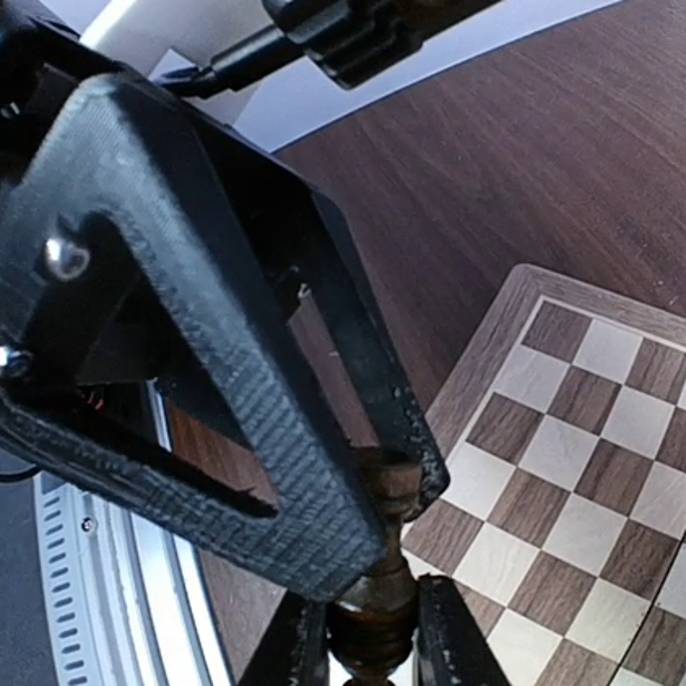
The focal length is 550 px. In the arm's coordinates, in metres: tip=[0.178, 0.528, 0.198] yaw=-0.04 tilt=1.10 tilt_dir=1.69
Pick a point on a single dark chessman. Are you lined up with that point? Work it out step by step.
Single dark chessman: at (371, 626)
Spot straight below the gripper: (371, 603)
Gap right in the image ≈ 0.004 m
Gap up in the image ≈ -0.006 m
Image right, in the arm's axes = (cos(yaw), sin(yaw)) = (cos(-0.04), sin(-0.04)) = (0.999, -0.040)
Image up, in the arm's axes = (-sin(yaw), cos(yaw)) = (0.040, 0.999)
Move = gap right * image right + gap up * image up = 0.004 * (0.999, -0.040) + (-0.006) * (0.040, 0.999) = (0.004, -0.006) m
New position = tip + move = (0.178, 0.528) + (0.004, -0.006) = (0.182, 0.522) m
Distance to move = sqrt(0.004^2 + (-0.006)^2) = 0.007 m
Lined up (within 0.02 m)? 0.007 < 0.02, so yes
